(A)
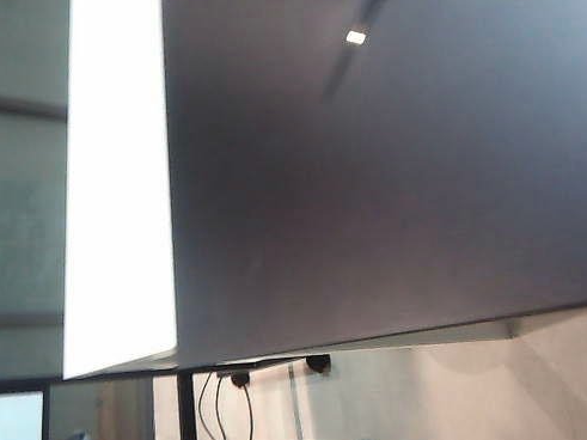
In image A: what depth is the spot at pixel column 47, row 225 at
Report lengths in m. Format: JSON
{"estimate_m": 2.289}
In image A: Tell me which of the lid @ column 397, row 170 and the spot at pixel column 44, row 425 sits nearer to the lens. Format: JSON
{"estimate": "lid @ column 397, row 170"}
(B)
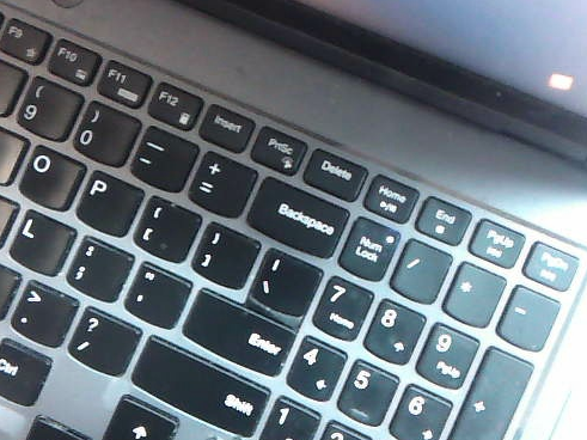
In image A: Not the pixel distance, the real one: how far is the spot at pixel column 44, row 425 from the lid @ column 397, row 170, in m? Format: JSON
{"estimate_m": 1.210}
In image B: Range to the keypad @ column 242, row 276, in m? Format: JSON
{"estimate_m": 0.158}
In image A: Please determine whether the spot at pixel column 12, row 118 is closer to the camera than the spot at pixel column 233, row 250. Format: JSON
{"estimate": false}
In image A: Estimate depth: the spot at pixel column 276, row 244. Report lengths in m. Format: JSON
{"estimate_m": 0.203}
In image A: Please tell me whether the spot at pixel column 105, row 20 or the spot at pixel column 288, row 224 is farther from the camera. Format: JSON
{"estimate": "spot at pixel column 105, row 20"}
